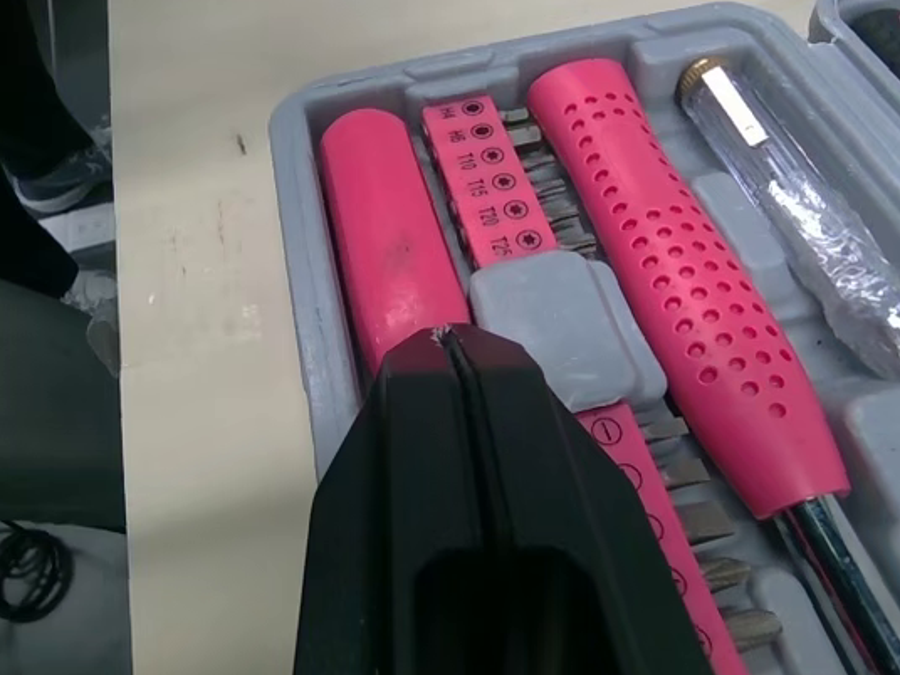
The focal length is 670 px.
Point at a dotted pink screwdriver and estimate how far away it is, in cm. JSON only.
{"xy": [679, 267], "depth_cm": 11.9}
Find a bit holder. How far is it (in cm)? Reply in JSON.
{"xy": [486, 182], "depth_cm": 13.9}
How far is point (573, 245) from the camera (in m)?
0.13
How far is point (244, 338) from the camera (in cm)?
14.0
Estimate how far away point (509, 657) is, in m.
0.06
